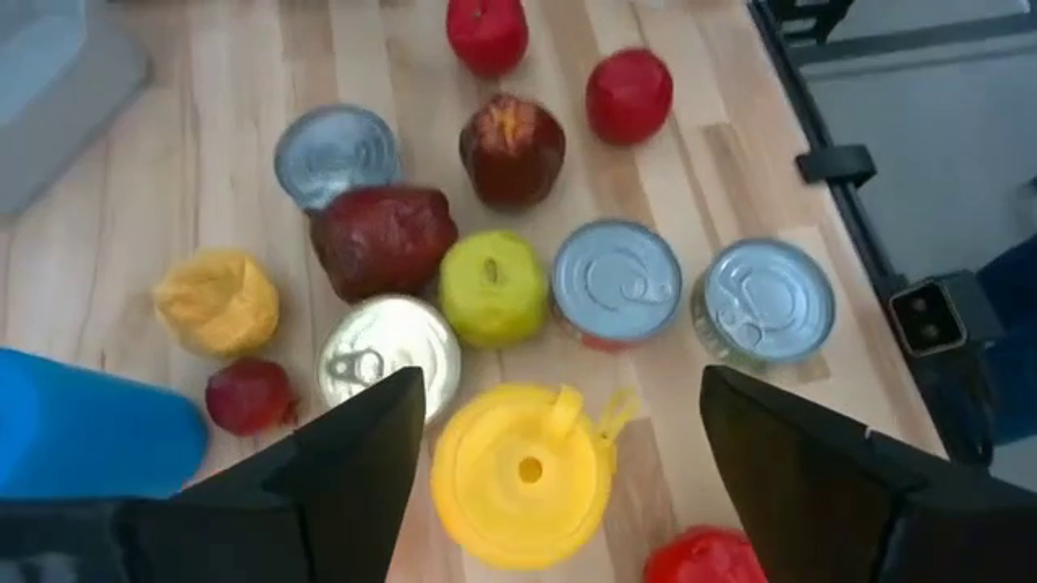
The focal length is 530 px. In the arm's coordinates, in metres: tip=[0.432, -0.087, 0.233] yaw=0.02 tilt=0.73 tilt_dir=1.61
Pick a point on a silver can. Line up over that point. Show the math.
Silver can: pixel (386, 352)
Going straight down, the gripper lands at: (558, 429)
Offset right in the picture ≈ -0.098 m
Offset up in the picture ≈ 0.066 m
Picture right, in the arm's axes = (cos(yaw), sin(yaw)) = (cos(0.02), sin(0.02)) = (1.000, 0.020)
Picture up, in the arm's axes = (-sin(yaw), cos(yaw)) = (-0.020, 1.000)
Move = offset right * picture right + offset up * picture up = -0.098 * (1.000, 0.020) + 0.066 * (-0.020, 1.000) = (-0.099, 0.064) m
Goal = tip + move = (0.432, -0.087) + (-0.099, 0.064) = (0.333, -0.023) m
Distance to move = sqrt((-0.099)^2 + 0.064^2) = 0.118 m
Lined up to begin with (within 0.02 m)? 0.118 >= 0.02, so no
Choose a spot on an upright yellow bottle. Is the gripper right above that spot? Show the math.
Upright yellow bottle: pixel (522, 475)
Going straight down, the gripper lands at: (558, 429)
Offset right in the picture ≈ -0.011 m
Offset up in the picture ≈ -0.014 m
Picture right, in the arm's axes = (cos(yaw), sin(yaw)) = (cos(0.02), sin(0.02)) = (1.000, 0.020)
Picture up, in the arm's axes = (-sin(yaw), cos(yaw)) = (-0.020, 1.000)
Move = offset right * picture right + offset up * picture up = -0.011 * (1.000, 0.020) + (-0.014) * (-0.020, 1.000) = (-0.011, -0.014) m
Goal = tip + move = (0.432, -0.087) + (-0.011, -0.014) = (0.421, -0.101) m
Distance to move = sqrt((-0.011)^2 + (-0.014)^2) = 0.018 m
Lined up (within 0.02 m)? 0.018 < 0.02, so yes
